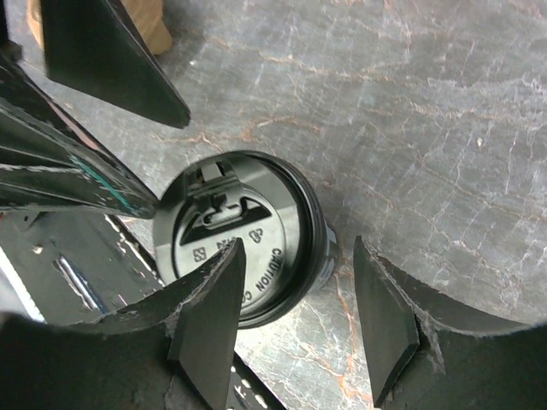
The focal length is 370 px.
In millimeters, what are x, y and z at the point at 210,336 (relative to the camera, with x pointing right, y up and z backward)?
(-15, -33, -94)

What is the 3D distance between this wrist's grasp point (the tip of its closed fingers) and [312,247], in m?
0.023

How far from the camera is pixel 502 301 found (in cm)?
21.0

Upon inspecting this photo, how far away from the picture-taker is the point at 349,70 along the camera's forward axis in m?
0.289

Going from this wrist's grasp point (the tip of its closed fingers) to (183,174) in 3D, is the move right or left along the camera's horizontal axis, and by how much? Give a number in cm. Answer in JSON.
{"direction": "left", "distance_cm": 5.6}

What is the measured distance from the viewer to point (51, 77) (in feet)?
0.671

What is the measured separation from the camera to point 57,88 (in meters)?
0.449

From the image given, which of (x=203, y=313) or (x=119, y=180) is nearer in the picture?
(x=203, y=313)

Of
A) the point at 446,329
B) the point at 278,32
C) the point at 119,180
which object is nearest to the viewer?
the point at 446,329

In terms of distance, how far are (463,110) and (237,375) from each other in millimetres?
250

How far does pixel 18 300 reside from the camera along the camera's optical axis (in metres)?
0.393

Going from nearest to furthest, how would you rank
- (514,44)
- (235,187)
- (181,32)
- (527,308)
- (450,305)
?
(450,305) → (235,187) → (527,308) → (514,44) → (181,32)

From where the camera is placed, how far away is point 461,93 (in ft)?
0.808

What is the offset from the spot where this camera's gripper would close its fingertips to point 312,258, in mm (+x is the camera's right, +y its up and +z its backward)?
(8, -8, -22)

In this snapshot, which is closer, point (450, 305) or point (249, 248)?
point (450, 305)

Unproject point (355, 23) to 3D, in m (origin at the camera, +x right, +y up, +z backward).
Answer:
(0.067, 0.148, -0.295)

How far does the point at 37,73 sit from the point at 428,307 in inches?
21.29

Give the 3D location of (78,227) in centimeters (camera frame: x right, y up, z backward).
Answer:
(-19.2, -2.2, -38.0)

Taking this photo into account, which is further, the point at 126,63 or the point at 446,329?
the point at 126,63

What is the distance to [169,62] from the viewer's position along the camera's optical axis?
37.8 centimetres

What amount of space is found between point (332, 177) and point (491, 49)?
5.55 inches

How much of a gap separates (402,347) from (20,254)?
0.440 metres

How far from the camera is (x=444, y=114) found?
0.249 metres

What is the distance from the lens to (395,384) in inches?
3.20

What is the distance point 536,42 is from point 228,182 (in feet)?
0.739

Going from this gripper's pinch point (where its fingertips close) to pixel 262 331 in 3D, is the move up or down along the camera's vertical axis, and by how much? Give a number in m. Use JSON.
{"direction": "down", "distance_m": 0.076}
